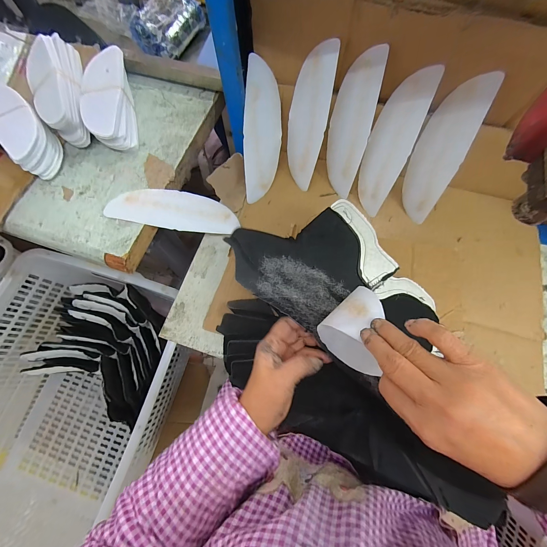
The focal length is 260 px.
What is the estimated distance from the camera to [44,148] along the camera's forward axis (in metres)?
0.465

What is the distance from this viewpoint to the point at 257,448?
10.54 inches

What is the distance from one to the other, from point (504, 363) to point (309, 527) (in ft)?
1.239

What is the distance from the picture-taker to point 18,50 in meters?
0.559

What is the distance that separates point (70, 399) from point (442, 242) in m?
0.962

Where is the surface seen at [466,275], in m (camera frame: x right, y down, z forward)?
(0.330, 0.004, 0.447)

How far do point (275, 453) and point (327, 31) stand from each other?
0.530 meters

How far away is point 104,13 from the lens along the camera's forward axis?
1.856ft

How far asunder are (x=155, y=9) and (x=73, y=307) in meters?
0.656

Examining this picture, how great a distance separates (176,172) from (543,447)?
0.558 metres

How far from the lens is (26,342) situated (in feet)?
2.088

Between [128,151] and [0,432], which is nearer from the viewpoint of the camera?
[128,151]

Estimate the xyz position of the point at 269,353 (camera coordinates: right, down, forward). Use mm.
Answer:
(-4, 89, 291)

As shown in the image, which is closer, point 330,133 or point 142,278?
point 330,133

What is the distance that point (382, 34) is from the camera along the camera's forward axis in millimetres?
339

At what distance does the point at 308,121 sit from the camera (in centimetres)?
43.9

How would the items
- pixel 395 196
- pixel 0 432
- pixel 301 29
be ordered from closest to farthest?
1. pixel 301 29
2. pixel 395 196
3. pixel 0 432

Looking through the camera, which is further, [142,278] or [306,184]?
[142,278]

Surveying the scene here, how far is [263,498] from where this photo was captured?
281mm

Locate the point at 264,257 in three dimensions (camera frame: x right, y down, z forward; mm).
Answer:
(-12, -22, 368)

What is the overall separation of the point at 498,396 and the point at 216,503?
0.266m

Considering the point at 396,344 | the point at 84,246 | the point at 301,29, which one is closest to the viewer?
the point at 396,344

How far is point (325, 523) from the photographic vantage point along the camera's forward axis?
24.4cm
